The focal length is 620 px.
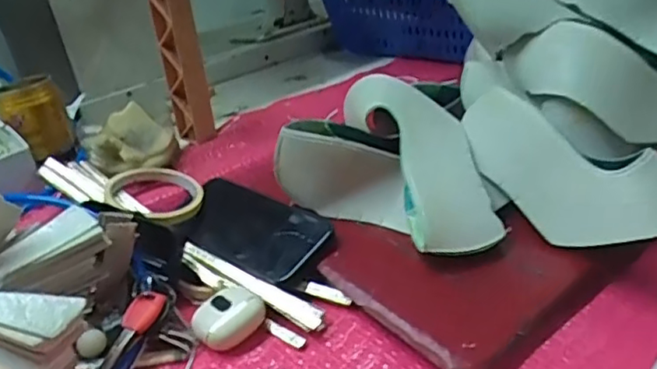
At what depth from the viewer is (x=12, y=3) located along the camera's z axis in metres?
0.724

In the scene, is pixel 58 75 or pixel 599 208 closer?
pixel 599 208

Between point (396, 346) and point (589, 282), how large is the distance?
0.165m

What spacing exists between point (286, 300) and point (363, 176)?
5.57 inches

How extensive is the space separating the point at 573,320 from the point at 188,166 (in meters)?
0.415

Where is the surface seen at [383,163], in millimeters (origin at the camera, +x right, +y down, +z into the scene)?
(50, -19, 556)

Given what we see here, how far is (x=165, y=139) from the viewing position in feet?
2.161

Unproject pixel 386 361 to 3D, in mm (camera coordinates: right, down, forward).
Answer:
(42, 127, 443)

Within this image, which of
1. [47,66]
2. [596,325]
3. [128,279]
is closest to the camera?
[596,325]

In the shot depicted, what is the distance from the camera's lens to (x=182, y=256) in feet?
1.734

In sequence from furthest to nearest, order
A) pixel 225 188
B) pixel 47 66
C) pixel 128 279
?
pixel 47 66, pixel 225 188, pixel 128 279

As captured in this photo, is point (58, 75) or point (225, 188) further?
point (58, 75)

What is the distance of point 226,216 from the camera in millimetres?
575

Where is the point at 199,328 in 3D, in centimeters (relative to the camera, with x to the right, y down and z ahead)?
(-9.9, 11.0, 47.3)

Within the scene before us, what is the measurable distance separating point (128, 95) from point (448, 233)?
1.661ft

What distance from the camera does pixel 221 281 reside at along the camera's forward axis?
0.517 m

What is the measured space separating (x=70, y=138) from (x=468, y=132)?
422 mm

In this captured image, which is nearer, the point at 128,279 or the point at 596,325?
the point at 596,325

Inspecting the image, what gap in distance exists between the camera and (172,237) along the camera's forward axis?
1.694 feet

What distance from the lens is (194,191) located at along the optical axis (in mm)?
613

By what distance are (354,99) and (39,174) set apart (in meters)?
0.323

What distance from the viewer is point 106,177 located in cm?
62.0

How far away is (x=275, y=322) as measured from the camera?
0.486 m
